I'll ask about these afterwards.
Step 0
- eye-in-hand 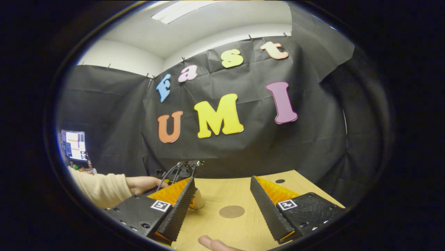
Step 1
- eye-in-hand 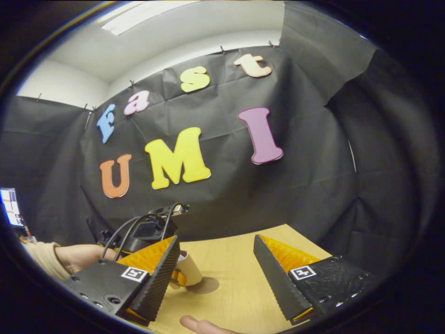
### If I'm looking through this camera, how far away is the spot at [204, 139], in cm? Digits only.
73.9

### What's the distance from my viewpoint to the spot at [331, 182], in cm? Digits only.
54.1

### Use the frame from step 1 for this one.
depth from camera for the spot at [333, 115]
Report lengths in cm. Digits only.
53.9

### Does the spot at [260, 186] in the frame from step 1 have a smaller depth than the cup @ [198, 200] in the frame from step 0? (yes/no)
no

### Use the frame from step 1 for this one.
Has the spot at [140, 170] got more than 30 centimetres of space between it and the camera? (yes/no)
yes

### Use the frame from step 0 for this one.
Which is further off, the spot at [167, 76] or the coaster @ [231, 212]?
spot at [167, 76]

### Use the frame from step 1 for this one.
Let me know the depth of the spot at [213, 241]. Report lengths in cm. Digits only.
62.2

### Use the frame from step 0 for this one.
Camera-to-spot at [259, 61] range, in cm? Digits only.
72.0

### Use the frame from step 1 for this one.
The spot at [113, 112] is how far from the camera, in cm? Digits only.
94.4

